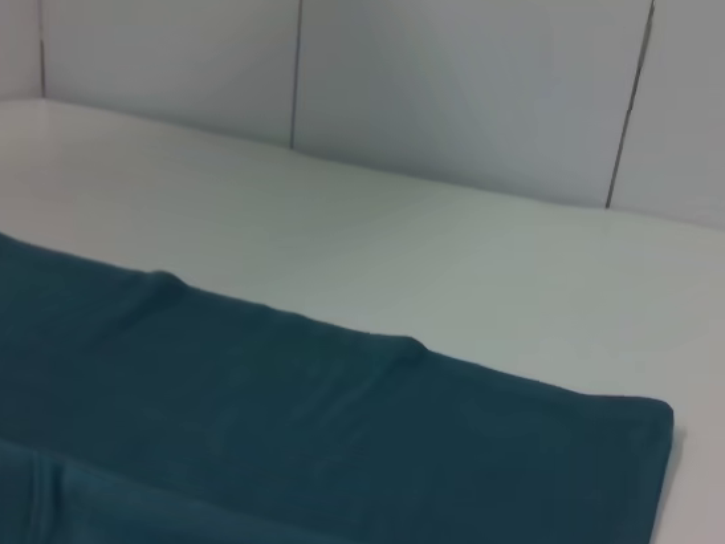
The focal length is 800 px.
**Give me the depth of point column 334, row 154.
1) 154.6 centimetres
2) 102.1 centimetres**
2

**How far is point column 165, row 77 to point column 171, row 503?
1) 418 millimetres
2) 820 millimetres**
2

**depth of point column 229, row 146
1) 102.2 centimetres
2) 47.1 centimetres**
1

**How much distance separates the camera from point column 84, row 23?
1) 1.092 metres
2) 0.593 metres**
1

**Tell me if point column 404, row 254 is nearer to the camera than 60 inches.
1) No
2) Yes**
2

